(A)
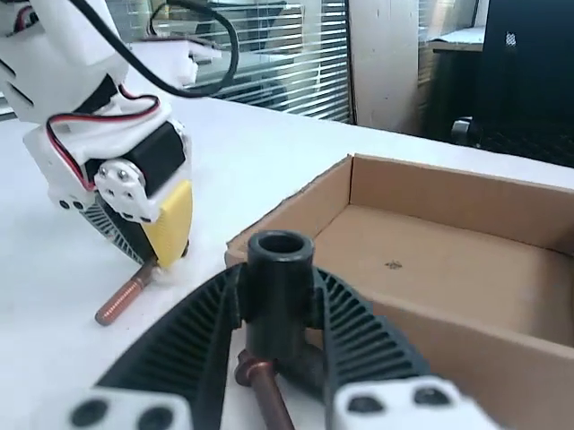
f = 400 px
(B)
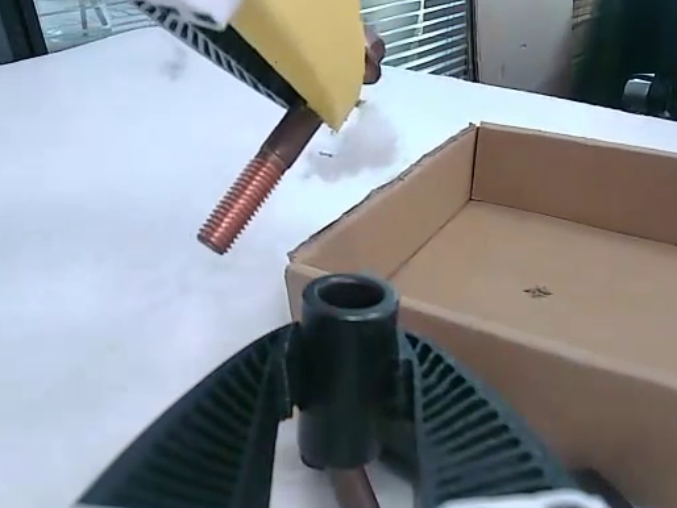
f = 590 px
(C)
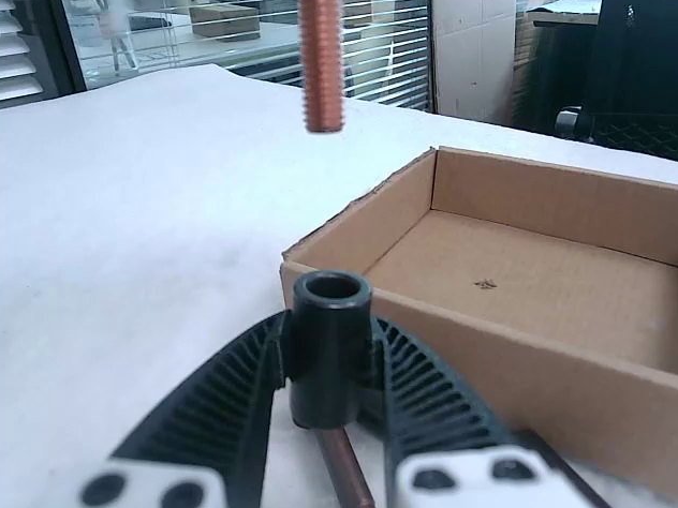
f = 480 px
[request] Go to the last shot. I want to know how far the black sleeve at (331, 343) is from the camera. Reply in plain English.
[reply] Measured from the camera, the black sleeve at (331, 343) is 119 mm away.
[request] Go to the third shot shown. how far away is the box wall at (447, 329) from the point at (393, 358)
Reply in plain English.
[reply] The box wall at (447, 329) lies at a distance from the point at (393, 358) of about 53 mm.
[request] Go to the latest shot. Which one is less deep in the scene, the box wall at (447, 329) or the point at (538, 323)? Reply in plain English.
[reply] Comparing the box wall at (447, 329) with the point at (538, 323), the nearer to the camera is the box wall at (447, 329).
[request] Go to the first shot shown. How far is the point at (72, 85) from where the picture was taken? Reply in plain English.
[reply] Measured from the camera, the point at (72, 85) is 181 mm away.
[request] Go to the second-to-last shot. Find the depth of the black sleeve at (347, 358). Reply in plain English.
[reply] The depth at the black sleeve at (347, 358) is 115 mm.
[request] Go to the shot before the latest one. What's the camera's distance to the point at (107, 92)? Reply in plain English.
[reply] The depth at the point at (107, 92) is 438 mm.
